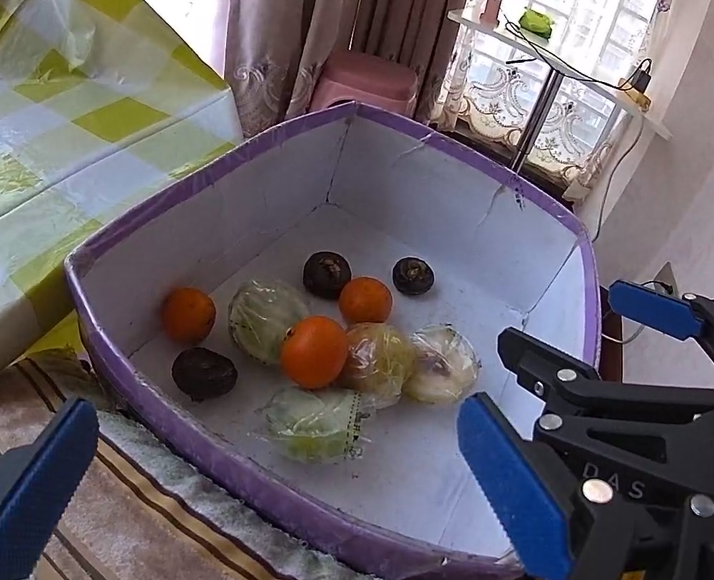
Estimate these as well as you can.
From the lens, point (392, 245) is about 16.8 in away.
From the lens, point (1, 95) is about 10.2 in away.
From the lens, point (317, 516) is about 5.3 in away.
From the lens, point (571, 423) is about 4.6 in away.
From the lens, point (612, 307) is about 8.3 in away.
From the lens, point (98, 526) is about 4.4 in away.
